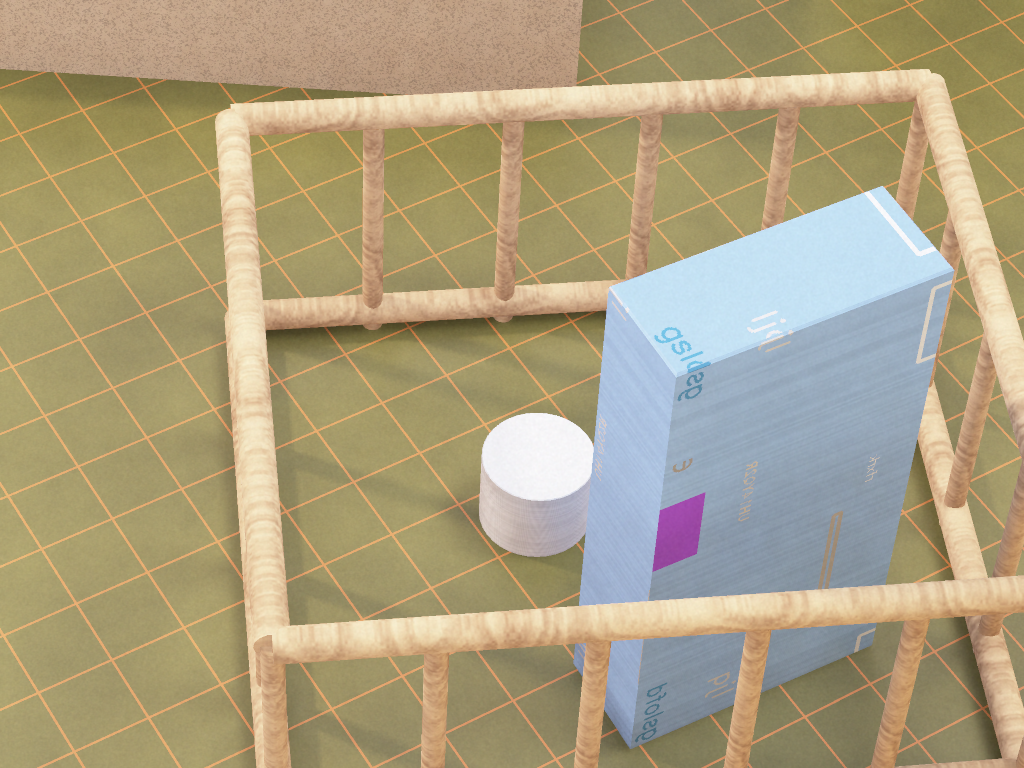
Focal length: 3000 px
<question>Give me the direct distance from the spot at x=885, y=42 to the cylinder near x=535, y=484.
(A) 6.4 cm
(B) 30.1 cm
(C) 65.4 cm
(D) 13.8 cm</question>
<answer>B</answer>
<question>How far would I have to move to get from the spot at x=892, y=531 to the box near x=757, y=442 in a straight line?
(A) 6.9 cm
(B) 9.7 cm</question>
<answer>B</answer>
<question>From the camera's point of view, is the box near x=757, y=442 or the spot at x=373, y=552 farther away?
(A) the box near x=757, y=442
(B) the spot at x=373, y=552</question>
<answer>B</answer>
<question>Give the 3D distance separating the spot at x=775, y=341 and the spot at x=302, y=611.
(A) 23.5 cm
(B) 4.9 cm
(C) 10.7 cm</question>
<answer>A</answer>
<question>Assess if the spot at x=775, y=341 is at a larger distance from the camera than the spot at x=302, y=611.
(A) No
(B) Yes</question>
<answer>A</answer>
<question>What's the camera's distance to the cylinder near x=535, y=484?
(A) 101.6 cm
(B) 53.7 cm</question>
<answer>A</answer>
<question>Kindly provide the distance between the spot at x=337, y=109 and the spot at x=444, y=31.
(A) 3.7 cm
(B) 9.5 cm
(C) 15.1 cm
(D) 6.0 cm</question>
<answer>C</answer>
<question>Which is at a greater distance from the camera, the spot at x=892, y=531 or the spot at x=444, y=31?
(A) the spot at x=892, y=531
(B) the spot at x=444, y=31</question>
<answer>B</answer>
